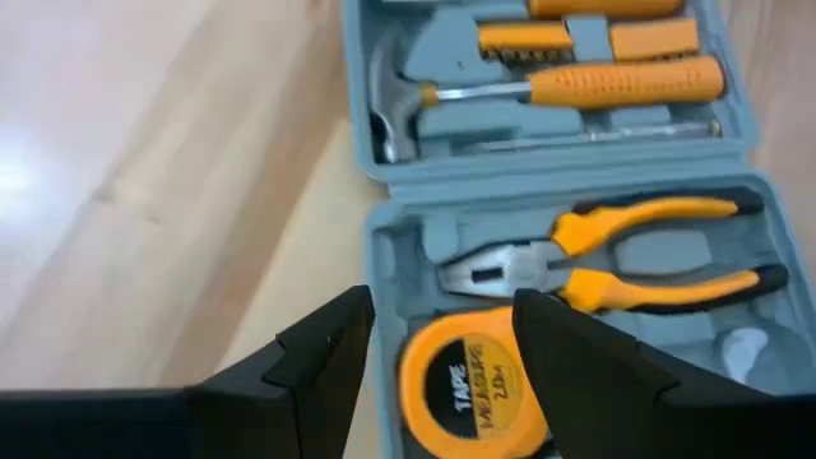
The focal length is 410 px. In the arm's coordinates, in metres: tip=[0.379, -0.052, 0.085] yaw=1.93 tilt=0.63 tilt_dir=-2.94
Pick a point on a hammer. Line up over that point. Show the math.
Hammer: at (511, 94)
Spot straight below the gripper: (416, 322)
Offset right in the picture: about 0.049 m
Offset up in the picture: about 0.112 m
Picture right, in the arm's axes = (cos(yaw), sin(yaw)) = (cos(1.93), sin(1.93)) = (-0.352, 0.936)
Picture up, in the arm's axes = (-sin(yaw), cos(yaw)) = (-0.936, -0.352)
Move = offset right * picture right + offset up * picture up = 0.049 * (-0.352, 0.936) + 0.112 * (-0.936, -0.352) = (-0.122, 0.006) m
Target = tip + move = (0.379, -0.052) + (-0.122, 0.006) = (0.257, -0.046) m
Length of the move = sqrt((-0.122)^2 + 0.006^2) = 0.122 m
Lined up before moving (within 0.02 m)? 0.122 >= 0.02, so no
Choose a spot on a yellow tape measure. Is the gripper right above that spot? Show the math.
Yellow tape measure: at (468, 380)
Spot straight below the gripper: (416, 322)
Offset right in the picture: about 0.019 m
Offset up in the picture: about -0.023 m
Picture right, in the arm's axes = (cos(yaw), sin(yaw)) = (cos(1.93), sin(1.93)) = (-0.352, 0.936)
Picture up, in the arm's axes = (-sin(yaw), cos(yaw)) = (-0.936, -0.352)
Move = offset right * picture right + offset up * picture up = 0.019 * (-0.352, 0.936) + (-0.023) * (-0.936, -0.352) = (0.015, 0.026) m
Target = tip + move = (0.379, -0.052) + (0.015, 0.026) = (0.394, -0.026) m
Length of the move = sqrt(0.015^2 + 0.026^2) = 0.030 m
Lined up (within 0.02 m)? 0.030 >= 0.02, so no
